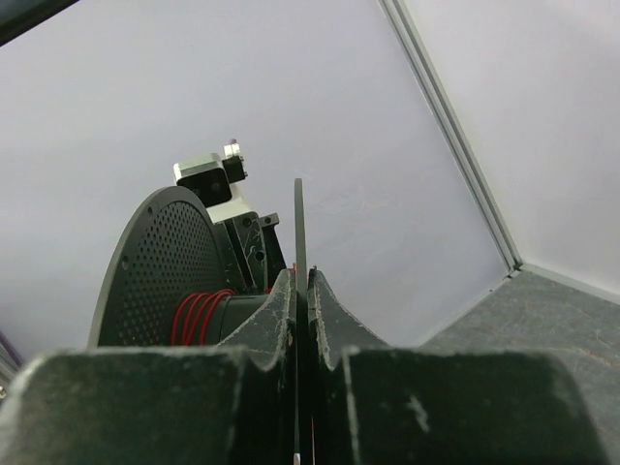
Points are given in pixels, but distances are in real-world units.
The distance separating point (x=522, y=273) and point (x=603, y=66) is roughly 50 centimeters.
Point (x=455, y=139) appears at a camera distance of 83 centimeters.
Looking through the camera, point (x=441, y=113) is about 81 centimeters away.
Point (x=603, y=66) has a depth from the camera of 49 centimeters.
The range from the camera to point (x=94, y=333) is 12 centimeters.
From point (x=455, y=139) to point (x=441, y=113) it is 7 centimeters.
